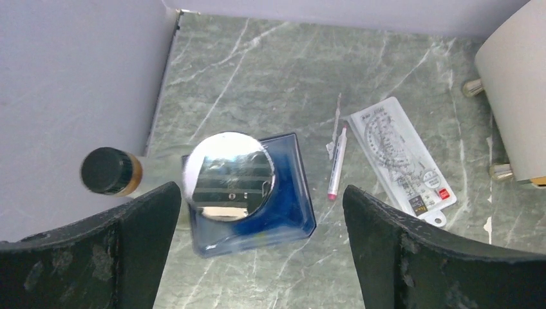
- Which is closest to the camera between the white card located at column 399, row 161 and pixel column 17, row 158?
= pixel column 17, row 158
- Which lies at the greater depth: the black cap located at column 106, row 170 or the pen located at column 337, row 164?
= pen
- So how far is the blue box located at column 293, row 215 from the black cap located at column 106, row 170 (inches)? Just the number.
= 4.4
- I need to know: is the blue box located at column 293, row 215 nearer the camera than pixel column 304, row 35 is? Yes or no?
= yes
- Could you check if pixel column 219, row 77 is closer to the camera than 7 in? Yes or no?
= no
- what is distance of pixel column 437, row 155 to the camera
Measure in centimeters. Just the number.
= 39.8
